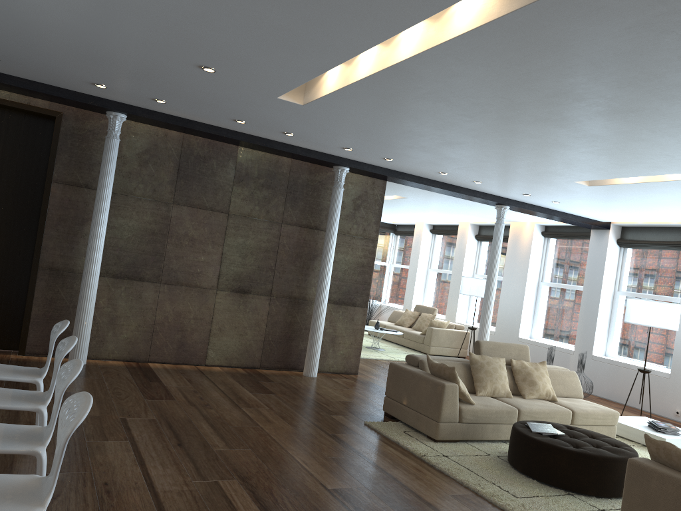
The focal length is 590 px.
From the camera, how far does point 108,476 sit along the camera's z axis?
12.3ft

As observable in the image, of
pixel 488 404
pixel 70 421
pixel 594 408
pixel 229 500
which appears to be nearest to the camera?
pixel 70 421

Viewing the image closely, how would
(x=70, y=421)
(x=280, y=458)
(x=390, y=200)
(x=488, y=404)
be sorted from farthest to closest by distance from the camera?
1. (x=390, y=200)
2. (x=488, y=404)
3. (x=280, y=458)
4. (x=70, y=421)

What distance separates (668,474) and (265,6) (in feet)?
12.2

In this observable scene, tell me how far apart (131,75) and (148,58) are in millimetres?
681

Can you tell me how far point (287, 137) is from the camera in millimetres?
7166

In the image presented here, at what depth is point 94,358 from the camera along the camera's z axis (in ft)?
23.1

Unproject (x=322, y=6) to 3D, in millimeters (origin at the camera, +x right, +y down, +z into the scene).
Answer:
(-101, -1429, 3394)

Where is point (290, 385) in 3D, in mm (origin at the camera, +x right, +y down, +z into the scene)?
(-619, 1602, 7265)

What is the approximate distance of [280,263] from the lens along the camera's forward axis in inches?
317

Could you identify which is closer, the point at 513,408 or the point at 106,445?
the point at 106,445

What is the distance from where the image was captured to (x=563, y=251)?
1168 centimetres

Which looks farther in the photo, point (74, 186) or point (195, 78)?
point (74, 186)

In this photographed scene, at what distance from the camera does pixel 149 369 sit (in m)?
6.98

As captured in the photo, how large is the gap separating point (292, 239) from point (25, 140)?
11.3 ft

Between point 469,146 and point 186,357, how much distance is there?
4342 millimetres

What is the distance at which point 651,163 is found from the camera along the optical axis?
19.0ft

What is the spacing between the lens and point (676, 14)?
2878mm

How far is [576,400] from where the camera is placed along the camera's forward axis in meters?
6.99

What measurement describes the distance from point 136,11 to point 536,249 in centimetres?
983

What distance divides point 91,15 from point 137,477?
3.13 meters

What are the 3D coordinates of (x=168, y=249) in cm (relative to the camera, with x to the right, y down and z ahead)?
(-215, -7, 737)
